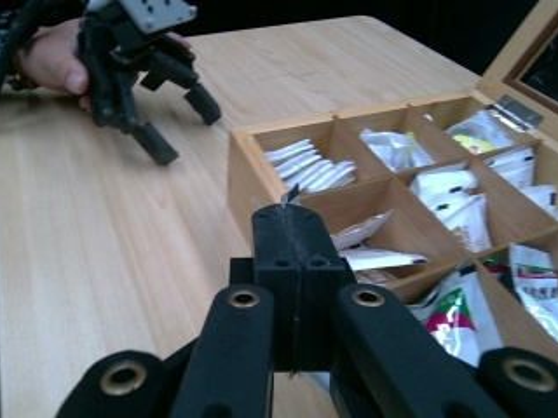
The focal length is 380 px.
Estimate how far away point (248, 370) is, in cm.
5.5
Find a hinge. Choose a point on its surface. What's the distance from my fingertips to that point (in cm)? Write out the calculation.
Where the fingertips would meet: at (282, 230), depth ~ 11.2 cm
Hinge: at (518, 117), depth ~ 30.2 cm
Ahead = object depth - fingertip depth = 30.2 - 11.2 = 19.0 cm
Right of the fingertips ~ 20.5 cm
Down from the fingertips ~ -8.0 cm
Distance = sqrt(ahead**2 + right**2 + down**2) = sqrt(19.0**2 + 20.5**2 + (-8.0)**2) = 29.1 cm
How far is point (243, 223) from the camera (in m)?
0.286
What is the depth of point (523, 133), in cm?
29.0
